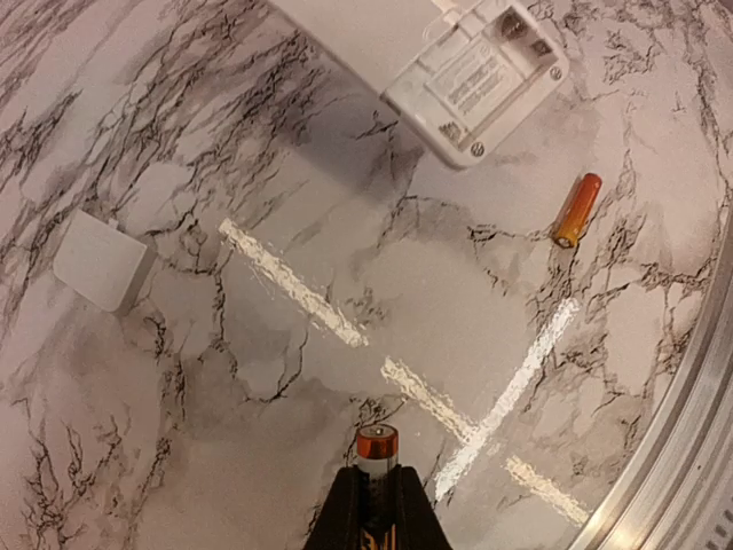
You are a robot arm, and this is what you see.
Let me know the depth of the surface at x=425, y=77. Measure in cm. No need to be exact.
Somewhere near 10 cm.

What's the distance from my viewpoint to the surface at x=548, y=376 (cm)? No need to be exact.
The depth is 15 cm.

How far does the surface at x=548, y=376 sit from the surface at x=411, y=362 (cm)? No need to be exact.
Around 6 cm, point to point.

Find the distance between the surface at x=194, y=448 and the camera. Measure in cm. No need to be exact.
It's roughly 14 cm from the lens.

